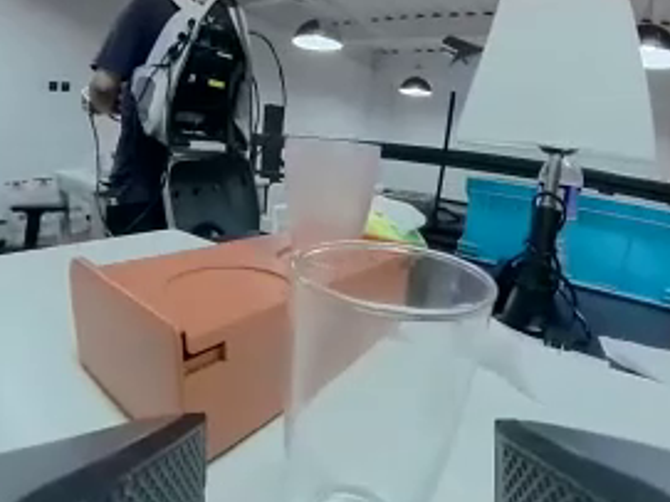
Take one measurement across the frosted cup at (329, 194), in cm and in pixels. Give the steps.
Actual size ≈ 6.3 cm
Edges: (288, 194), (372, 194)
Size in the image = 372 − 288 = 84 px
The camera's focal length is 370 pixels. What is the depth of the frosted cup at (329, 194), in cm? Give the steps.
Distance from the camera = focal length × actual size ÷ size in the image = 370 × 6.3 ÷ 84 = 27.8 cm
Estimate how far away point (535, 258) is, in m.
0.395
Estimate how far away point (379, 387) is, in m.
0.088
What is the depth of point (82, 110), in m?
3.041
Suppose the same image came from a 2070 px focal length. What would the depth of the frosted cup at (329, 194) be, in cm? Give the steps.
Distance from the camera = focal length × actual size ÷ size in the image = 2070 × 6.3 ÷ 84 = 155.2 cm
